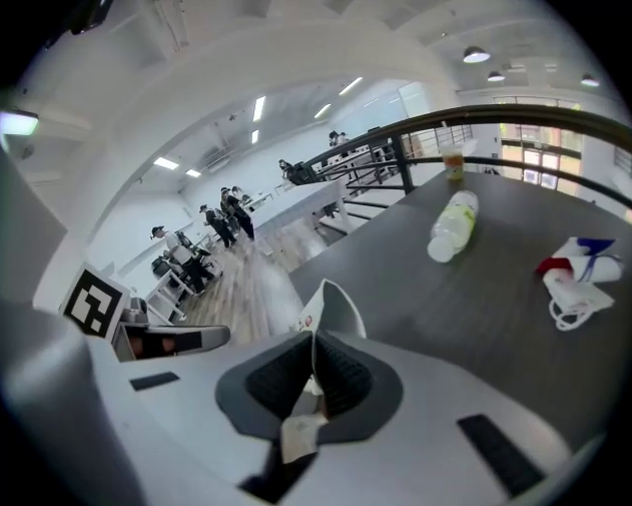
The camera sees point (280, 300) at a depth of 1.49 metres.
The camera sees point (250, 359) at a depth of 0.07 metres.
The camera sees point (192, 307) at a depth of 2.30 metres.
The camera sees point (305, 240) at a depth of 2.29 metres.
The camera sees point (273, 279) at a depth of 1.86 metres.
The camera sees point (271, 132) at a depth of 4.80 metres.
